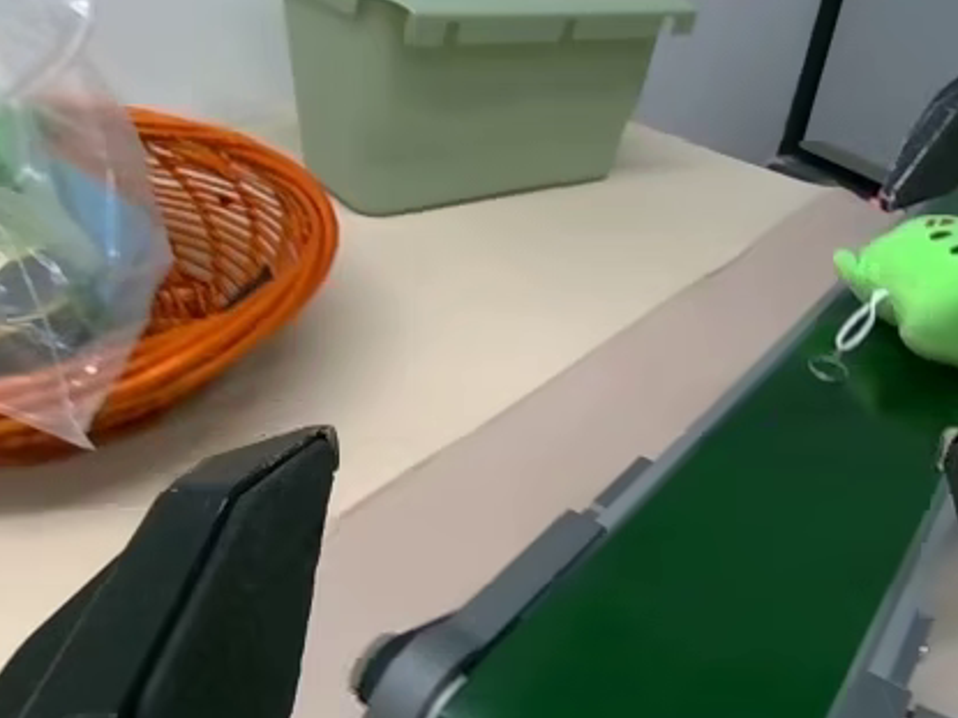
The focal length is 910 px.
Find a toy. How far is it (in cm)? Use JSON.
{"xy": [956, 289], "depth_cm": 34.9}
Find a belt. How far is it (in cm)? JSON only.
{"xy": [700, 606], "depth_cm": 24.9}
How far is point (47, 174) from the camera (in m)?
0.327
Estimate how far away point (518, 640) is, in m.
0.231
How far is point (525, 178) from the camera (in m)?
0.666
